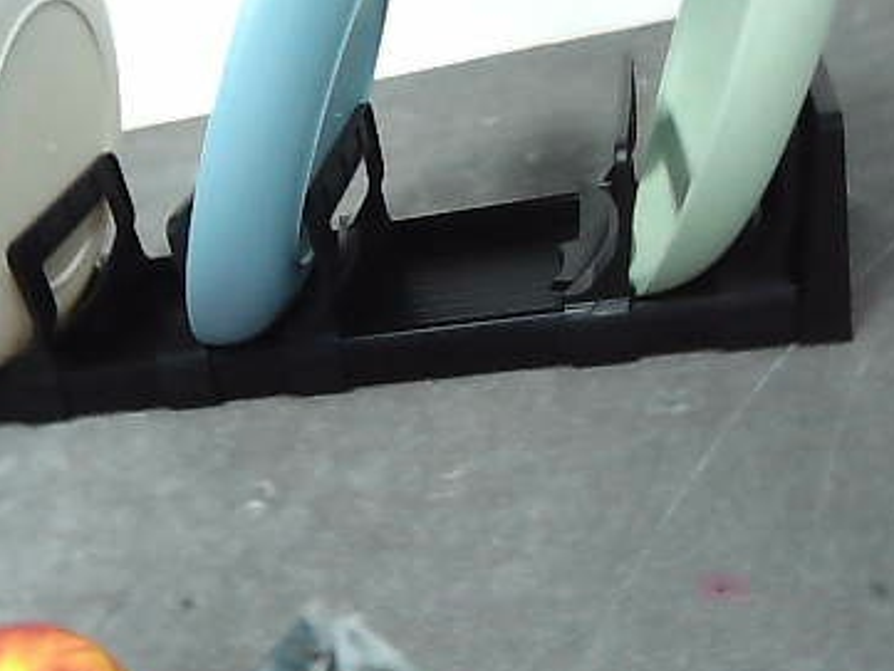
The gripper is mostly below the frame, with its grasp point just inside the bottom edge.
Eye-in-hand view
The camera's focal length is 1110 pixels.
The z-distance from the camera to the plate at 310,21 is thirty-five centimetres.
For the jaws to point directly at the plate at 310,21, the camera frame direction is up.
